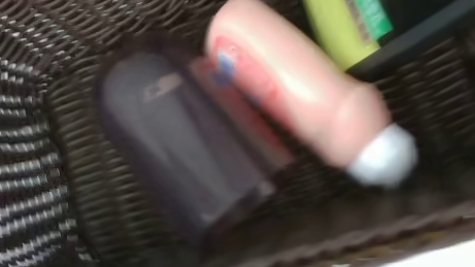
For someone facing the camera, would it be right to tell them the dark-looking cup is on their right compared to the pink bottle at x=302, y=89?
Yes.
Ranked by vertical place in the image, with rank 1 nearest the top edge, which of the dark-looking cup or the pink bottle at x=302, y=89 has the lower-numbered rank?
The pink bottle.
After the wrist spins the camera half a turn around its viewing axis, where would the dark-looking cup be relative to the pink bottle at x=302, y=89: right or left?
Right.
